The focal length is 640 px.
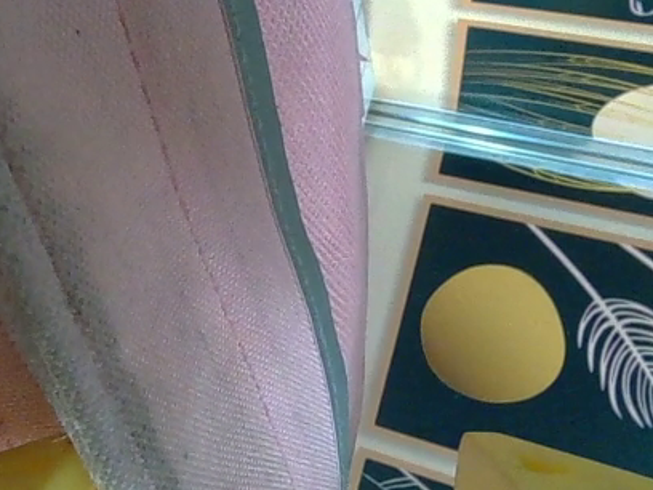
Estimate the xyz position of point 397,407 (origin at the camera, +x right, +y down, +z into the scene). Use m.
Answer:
(0.090, 0.209, 0.831)

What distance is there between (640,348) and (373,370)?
0.329 meters

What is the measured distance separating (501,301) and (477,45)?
13.10 inches

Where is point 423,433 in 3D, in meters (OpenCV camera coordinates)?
(0.121, 0.238, 0.822)

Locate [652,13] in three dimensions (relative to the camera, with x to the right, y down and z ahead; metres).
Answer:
(0.288, -0.205, 0.580)

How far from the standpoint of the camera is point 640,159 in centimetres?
83.9

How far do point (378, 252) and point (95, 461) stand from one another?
0.806 m

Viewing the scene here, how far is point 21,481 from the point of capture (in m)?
0.071

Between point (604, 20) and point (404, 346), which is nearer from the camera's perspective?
point (604, 20)

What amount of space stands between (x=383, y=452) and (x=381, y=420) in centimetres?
3.9

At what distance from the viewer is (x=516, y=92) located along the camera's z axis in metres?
0.776

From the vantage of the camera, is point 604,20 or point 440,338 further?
point 440,338

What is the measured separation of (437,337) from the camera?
0.847m

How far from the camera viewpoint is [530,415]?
2.675 ft

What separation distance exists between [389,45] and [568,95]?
0.704 ft

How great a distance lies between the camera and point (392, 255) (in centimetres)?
87.4

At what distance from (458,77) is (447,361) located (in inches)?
14.08

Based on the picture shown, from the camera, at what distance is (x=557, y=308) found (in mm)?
840

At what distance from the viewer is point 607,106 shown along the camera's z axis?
2.481 feet

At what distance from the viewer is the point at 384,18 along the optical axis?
0.691 meters
